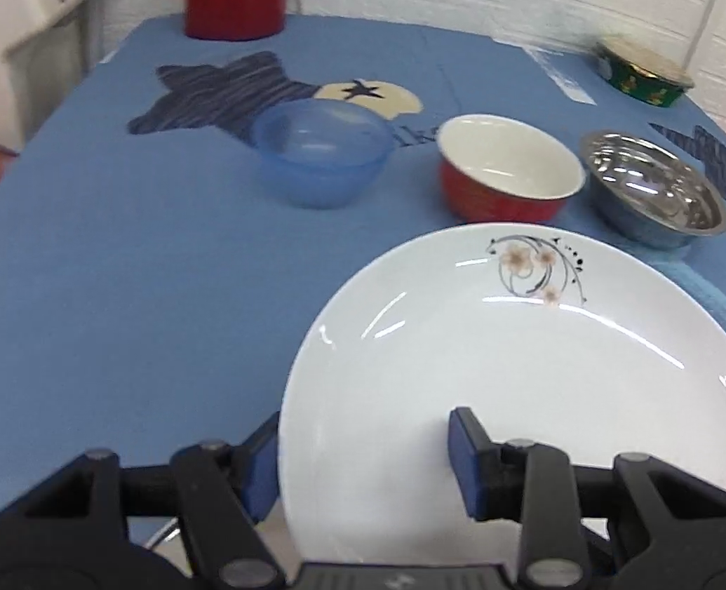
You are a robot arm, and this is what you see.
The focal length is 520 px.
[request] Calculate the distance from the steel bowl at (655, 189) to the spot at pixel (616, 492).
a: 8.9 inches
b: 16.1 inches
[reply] b
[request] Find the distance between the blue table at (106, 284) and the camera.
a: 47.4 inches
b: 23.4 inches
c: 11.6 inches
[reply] c
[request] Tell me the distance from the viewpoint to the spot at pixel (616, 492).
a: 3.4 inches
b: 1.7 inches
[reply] a
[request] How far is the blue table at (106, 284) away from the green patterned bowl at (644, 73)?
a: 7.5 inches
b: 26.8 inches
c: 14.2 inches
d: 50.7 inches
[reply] b
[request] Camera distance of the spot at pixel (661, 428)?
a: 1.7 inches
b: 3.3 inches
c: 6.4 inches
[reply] c
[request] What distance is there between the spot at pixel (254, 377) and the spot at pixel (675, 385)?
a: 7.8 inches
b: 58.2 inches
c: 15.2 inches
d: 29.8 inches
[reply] a
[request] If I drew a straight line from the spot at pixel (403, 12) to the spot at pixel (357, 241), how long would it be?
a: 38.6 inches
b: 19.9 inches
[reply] b
